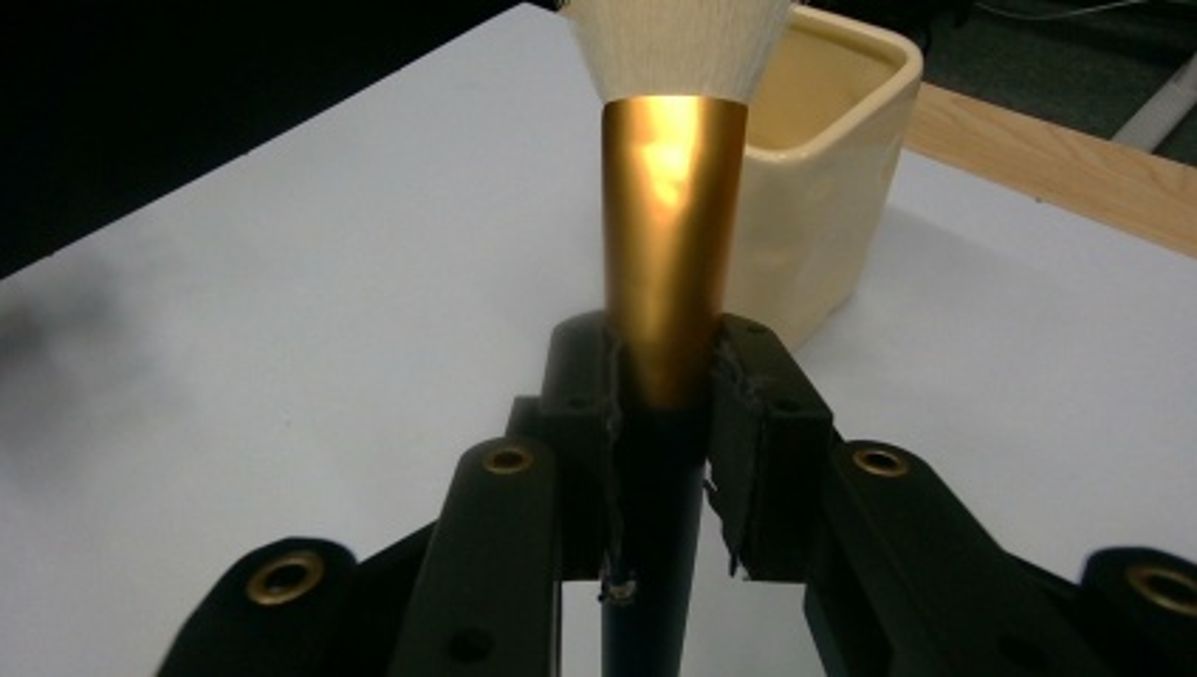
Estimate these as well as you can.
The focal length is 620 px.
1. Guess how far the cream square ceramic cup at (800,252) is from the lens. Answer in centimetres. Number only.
20.1
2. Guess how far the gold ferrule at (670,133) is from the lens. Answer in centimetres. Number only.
8.1
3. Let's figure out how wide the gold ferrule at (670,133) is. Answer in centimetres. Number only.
1.8
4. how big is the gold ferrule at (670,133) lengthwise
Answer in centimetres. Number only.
4.4
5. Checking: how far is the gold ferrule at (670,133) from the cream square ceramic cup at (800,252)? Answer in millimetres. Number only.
133
